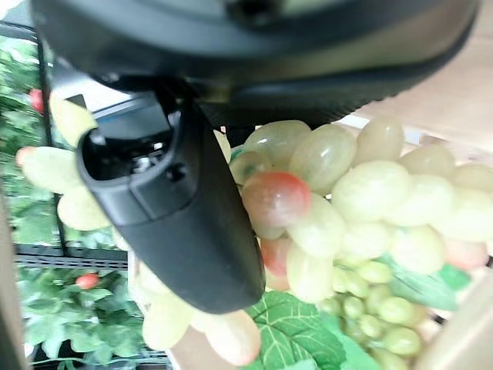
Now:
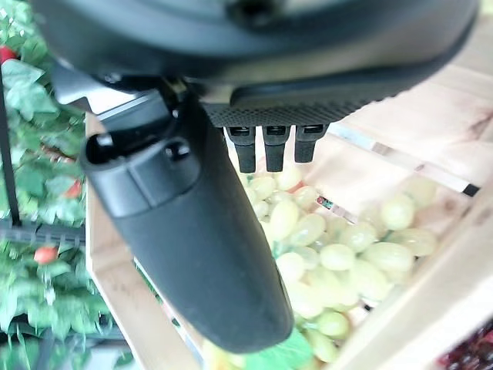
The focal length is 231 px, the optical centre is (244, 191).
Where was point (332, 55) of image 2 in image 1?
on the gripper
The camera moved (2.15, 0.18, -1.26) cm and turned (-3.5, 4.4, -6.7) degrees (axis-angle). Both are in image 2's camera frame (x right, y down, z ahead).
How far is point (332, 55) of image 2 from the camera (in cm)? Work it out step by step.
Match in image 1: it moves with the camera, so can't triangulate
Estimated depth ≈ 4.7 cm
